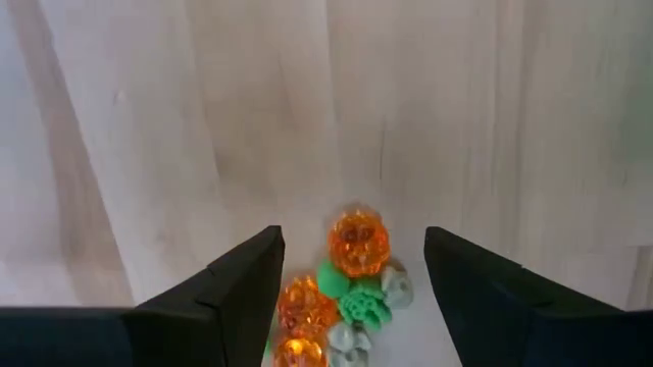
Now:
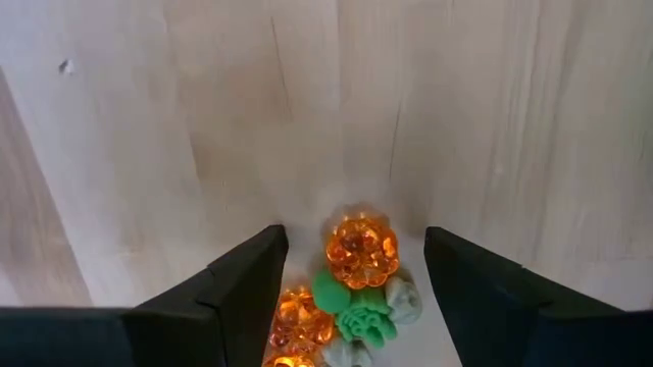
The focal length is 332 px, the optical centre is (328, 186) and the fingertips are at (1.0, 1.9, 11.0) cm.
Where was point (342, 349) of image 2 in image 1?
[344, 332]
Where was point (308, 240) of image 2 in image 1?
[312, 234]
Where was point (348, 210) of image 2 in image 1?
[346, 207]
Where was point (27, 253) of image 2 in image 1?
[81, 251]
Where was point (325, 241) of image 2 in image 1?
[326, 234]
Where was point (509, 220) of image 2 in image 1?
[488, 215]
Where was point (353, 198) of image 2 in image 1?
[349, 197]
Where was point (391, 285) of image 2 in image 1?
[384, 273]
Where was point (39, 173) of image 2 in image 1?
[95, 184]
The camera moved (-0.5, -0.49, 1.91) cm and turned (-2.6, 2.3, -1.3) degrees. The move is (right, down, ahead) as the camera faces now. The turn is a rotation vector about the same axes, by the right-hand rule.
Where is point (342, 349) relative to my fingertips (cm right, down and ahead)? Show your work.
Same point in image 1: (344, 332)
Lens distortion: small
With the camera's turn undone = (344, 332) rotated by (2.6, -2.3, 1.3) degrees = (327, 314)
Shift in y = 314 - 349 = -35 px
Pixels from centre = 314 - 186 = 128 px
Depth = (focal length · move down - pixels from centre · move ahead) / shift = (332 · (-0.49) - 128 · 1.91) / (-35) = (-162.68 - 244.48) / (-35) = -407.16 / (-35) = 11.6 cm
Right of the camera = (x - centre x) · depth / focal length = (342 - 328) · 11.6 / 332 = 0.5 cm
Down from the camera = (y - centre y) · depth / focal length = (349 - 186) · 11.6 / 332 = 5.7 cm
From the fingertips = (right, down, depth) - fingertips = (0.5, 5.7, 11.6) - (1.0, 1.9, 11.0) = (-0.5, 3.8, 0.6) cm
Would closing now pinch that exact spot? no
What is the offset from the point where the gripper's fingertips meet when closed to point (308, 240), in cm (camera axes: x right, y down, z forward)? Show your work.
Same point in image 1: (312, 234)
Lens distortion: small
With the camera's turn undone = (312, 234) rotated by (2.6, -2.3, 1.3) degrees = (298, 218)
Shift in y = 218 - 240 = -22 px
Pixels from centre = 218 - 186 = 32 px
Depth = (focal length · move down - pixels from centre · move ahead) / shift = (332 · (-0.49) - 32 · 1.91) / (-22) = (-162.68 - 61.12) / (-22) = -223.8 / (-22) = 10.2 cm
Right of the camera = (x - centre x) · depth / focal length = (308 - 328) · 10.2 / 332 = -0.6 cm
Down from the camera = (y - centre y) · depth / focal length = (240 - 186) · 10.2 / 332 = 1.7 cm
From the fingertips = (right, down, depth) - fingertips = (-0.6, 1.7, 10.2) - (1.0, 1.9, 11.0) = (-1.6, -0.2, -0.8) cm
Would closing now pinch that exact spot? yes
